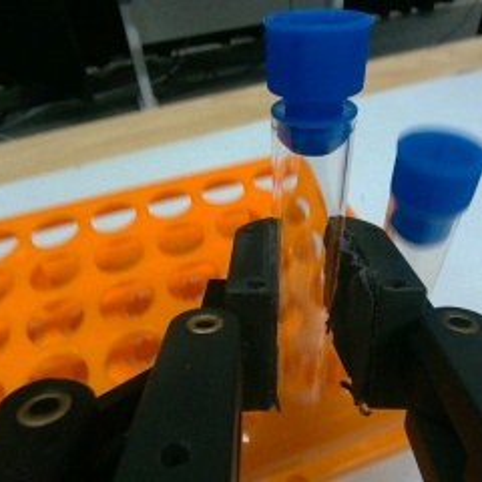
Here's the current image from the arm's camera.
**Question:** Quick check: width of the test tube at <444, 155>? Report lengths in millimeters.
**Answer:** For the test tube at <444, 155>, the width is 14 millimeters.

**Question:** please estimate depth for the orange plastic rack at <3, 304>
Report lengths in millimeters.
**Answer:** Along the camera's viewing axis, the orange plastic rack at <3, 304> is 144 millimeters out.

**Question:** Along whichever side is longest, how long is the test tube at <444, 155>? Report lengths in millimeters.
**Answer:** The actual length of the test tube at <444, 155> is close to 26 millimeters.

